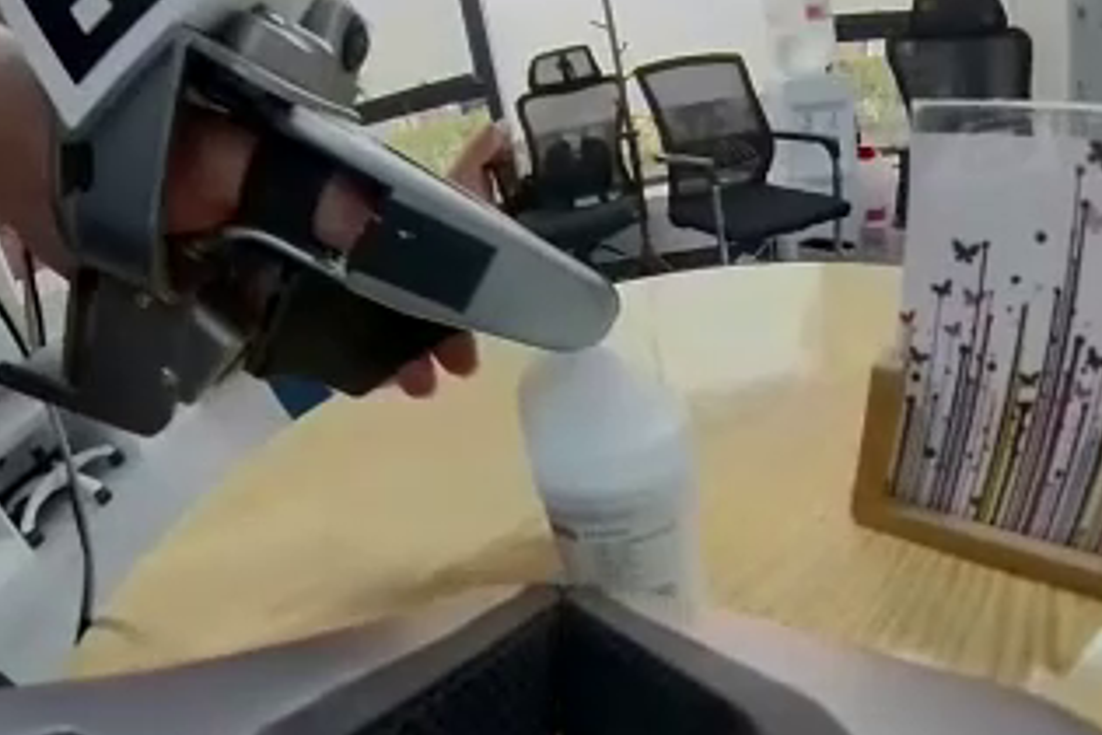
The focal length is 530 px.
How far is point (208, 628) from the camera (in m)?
0.19
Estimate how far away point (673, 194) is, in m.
1.91
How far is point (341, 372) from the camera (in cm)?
17.4
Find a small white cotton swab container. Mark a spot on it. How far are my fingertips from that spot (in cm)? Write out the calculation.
Where the fingertips would meet: at (529, 578), depth ≈ 10.7 cm
Small white cotton swab container: at (610, 460), depth ≈ 12.5 cm
Forward = object depth - fingertip depth = 12.5 - 10.7 = 1.8 cm
Right of the fingertips ≈ 1.9 cm
Down from the fingertips ≈ -2.1 cm
Straight-line distance = √(forward² + right² + down²) = √(1.8² + 1.9² + (-2.1)²) = 3.4 cm
